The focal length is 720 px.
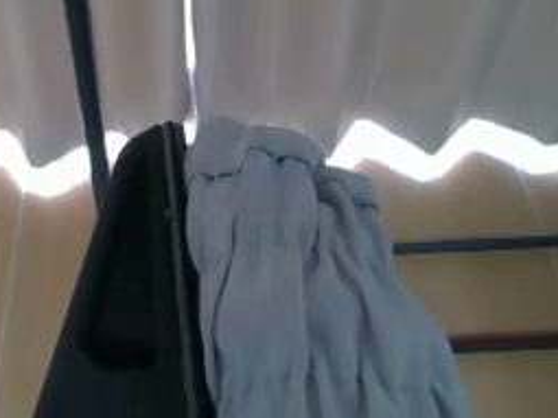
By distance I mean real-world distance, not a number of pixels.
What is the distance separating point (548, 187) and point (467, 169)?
0.121m

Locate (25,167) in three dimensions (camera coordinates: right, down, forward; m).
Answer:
(-0.423, -0.070, 1.139)

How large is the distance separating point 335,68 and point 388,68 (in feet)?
0.292

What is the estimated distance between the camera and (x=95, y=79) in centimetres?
64.4

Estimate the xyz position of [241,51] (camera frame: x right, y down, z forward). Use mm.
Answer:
(-56, -226, 1021)

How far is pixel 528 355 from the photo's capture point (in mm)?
1040

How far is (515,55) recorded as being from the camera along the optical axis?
1098 mm

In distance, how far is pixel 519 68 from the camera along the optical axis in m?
1.117

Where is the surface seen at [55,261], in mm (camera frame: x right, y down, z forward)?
(-339, 79, 1050)

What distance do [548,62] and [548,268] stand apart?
11.64 inches

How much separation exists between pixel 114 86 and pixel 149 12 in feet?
0.549

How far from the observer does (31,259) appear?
3.438ft

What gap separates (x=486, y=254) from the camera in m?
1.130

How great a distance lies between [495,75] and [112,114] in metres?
0.578

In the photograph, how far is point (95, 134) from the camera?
701 mm

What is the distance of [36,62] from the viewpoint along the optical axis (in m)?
0.970

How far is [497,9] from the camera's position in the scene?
0.990 meters
